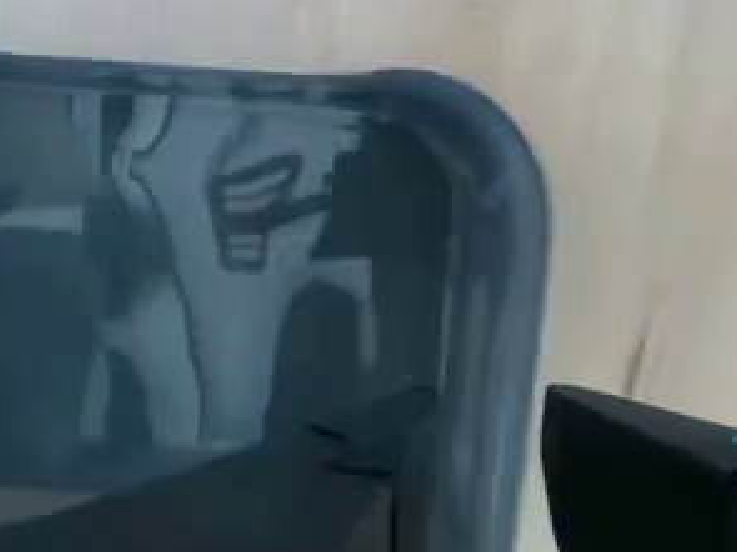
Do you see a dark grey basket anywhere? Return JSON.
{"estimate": true}
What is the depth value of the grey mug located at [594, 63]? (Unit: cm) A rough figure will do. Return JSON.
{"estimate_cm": null}
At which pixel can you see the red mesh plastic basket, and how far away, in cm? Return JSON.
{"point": null, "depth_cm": null}
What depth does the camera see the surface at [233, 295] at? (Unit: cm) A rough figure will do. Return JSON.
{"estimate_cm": 24}
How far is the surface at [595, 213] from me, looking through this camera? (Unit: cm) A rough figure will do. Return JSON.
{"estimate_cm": 24}
